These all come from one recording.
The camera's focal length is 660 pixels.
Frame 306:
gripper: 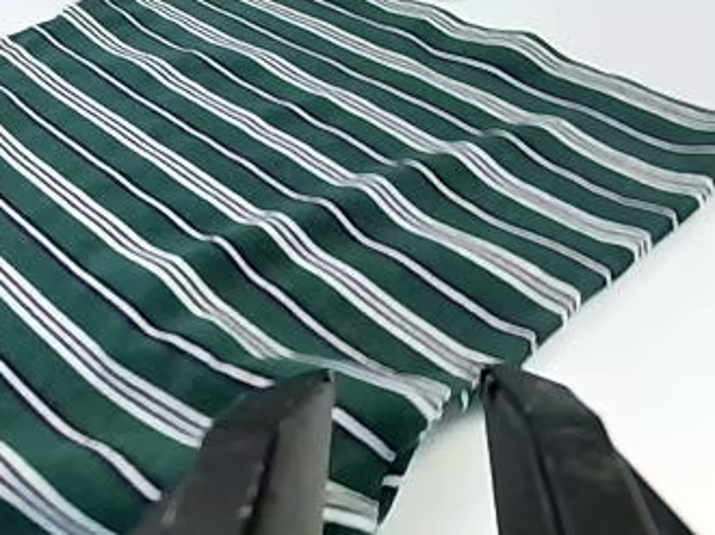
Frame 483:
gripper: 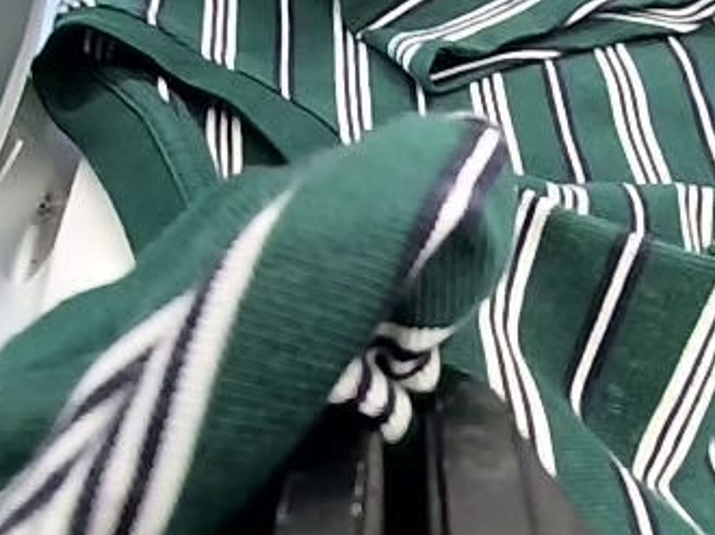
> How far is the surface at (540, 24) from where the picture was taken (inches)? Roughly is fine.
Roughly 8 inches
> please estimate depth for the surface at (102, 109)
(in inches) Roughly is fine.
Roughly 7 inches
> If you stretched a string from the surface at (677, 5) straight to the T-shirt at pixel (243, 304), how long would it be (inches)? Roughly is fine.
Roughly 8 inches
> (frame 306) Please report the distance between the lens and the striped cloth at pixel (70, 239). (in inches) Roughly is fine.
Roughly 10 inches
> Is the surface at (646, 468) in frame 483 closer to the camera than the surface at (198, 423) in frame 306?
Yes
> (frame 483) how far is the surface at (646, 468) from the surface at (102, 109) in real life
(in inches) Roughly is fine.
Roughly 6 inches
